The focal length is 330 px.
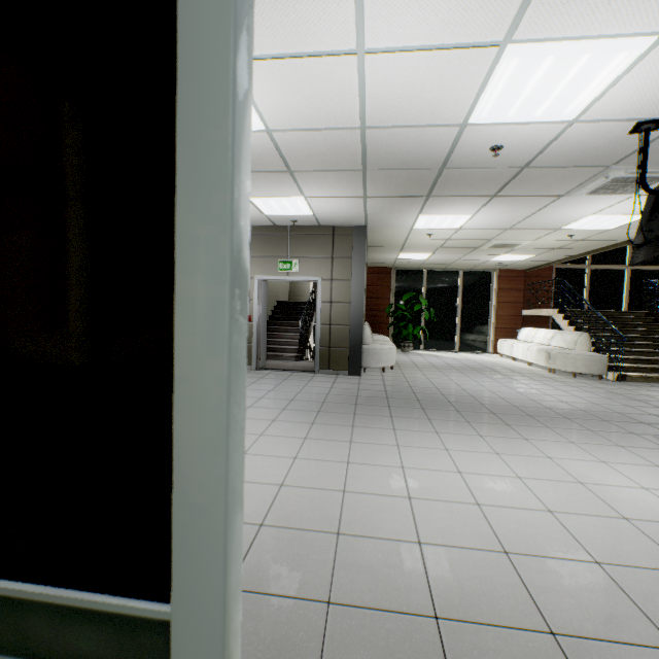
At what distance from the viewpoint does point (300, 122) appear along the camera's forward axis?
3316 mm

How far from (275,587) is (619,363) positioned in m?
10.0

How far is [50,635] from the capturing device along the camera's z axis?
0.48 meters

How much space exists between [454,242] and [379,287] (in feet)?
16.5

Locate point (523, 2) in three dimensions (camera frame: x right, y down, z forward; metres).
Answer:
(1.18, -1.98, 2.00)

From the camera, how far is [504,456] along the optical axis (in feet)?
10.9

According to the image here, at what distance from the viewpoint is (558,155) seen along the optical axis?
3.82 m

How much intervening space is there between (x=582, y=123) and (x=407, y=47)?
2049 millimetres

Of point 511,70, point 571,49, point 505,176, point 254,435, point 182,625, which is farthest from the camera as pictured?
point 505,176

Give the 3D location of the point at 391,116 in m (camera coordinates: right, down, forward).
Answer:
(0.60, -2.05, 3.18)

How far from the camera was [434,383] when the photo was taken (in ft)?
22.3

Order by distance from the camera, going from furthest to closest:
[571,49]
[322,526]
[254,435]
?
[254,435], [571,49], [322,526]

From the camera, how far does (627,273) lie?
485 inches

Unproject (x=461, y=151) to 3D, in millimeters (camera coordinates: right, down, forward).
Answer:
(1528, -2051, 3805)

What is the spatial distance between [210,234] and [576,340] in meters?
10.6

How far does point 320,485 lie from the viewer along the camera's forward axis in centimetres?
264

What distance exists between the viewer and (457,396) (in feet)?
18.8

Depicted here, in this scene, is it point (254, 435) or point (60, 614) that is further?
point (254, 435)

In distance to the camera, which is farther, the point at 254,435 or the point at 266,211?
the point at 266,211

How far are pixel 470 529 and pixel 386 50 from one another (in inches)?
133

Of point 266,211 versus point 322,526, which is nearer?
point 322,526

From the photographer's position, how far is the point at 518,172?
432 centimetres

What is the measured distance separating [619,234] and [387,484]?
8.00 metres
